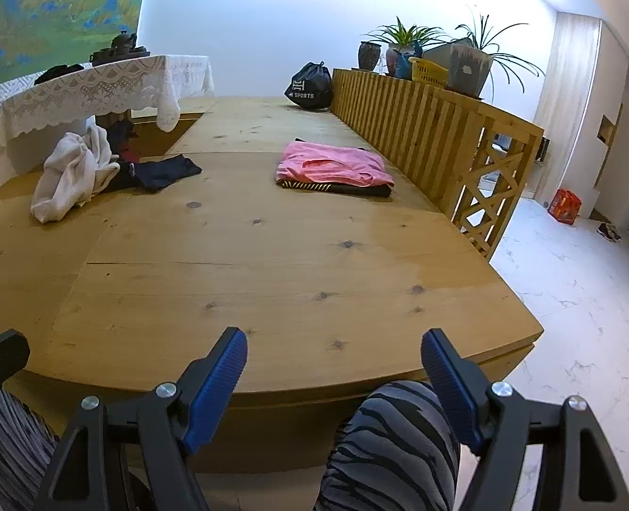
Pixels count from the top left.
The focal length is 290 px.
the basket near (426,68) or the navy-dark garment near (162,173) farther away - The basket
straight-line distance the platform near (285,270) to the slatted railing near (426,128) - 56.3 centimetres
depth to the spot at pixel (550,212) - 218.8 centimetres
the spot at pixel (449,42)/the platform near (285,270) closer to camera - The platform near (285,270)
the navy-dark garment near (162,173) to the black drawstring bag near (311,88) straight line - 116.6 centimetres
